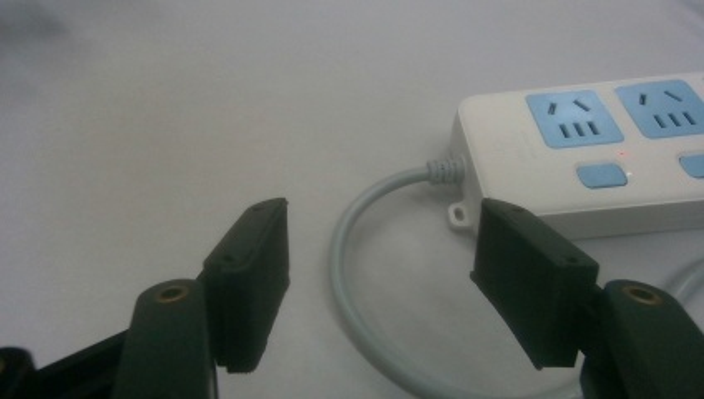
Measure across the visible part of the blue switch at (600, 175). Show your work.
Actual span ≈ 1.8 cm
Opposite edges: (581, 178), (623, 173)
Apparent span = √((623 − 581)² + (178 − 173)²) = 42 px
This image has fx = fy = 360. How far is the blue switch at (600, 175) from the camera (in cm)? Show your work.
Depth = focal length × actual span / apparent span = 360 × 1.8 / 42 = 15.4 cm
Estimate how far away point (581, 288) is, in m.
0.069
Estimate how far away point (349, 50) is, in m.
0.251
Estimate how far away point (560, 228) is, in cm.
15.1
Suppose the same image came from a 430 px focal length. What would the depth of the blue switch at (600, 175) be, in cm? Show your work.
Depth = focal length × actual span / apparent span = 430 × 1.8 / 42 = 18.4 cm
